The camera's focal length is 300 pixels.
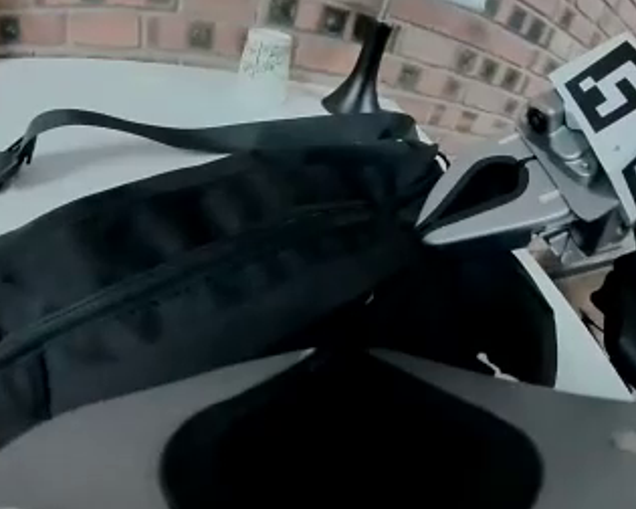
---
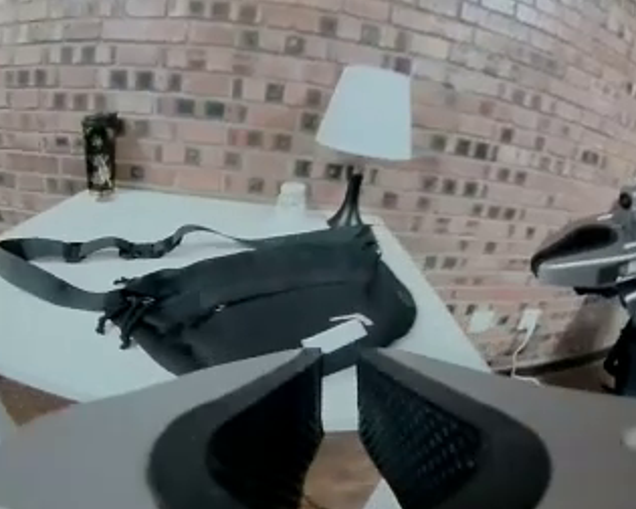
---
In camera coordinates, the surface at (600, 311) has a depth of 118 cm.
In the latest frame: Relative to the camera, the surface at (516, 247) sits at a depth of 94 cm.
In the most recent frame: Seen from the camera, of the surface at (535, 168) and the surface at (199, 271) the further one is the surface at (535, 168).
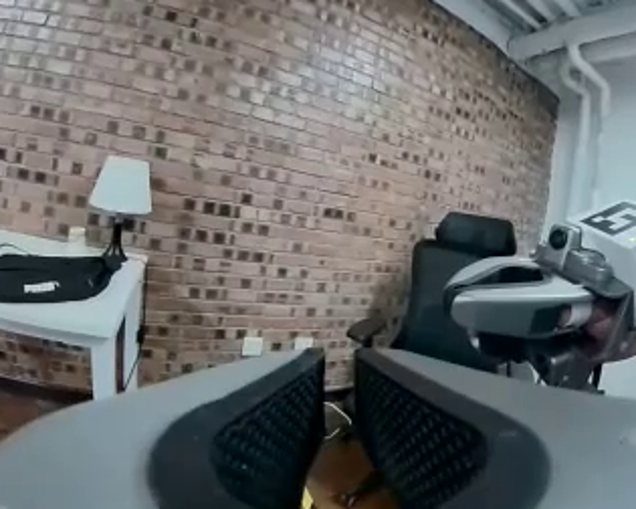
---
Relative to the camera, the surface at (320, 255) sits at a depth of 142 cm.
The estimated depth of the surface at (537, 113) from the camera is 183 cm.
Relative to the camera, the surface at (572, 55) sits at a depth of 124 cm.
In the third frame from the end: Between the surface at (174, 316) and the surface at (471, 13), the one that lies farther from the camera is the surface at (471, 13).
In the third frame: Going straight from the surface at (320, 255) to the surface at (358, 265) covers 22 cm.
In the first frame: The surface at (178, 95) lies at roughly 33 cm from the camera.
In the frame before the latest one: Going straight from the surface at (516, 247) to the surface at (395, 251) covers 61 cm.
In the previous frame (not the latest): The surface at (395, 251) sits 63 cm from the camera.
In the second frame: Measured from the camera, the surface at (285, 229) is 68 cm away.
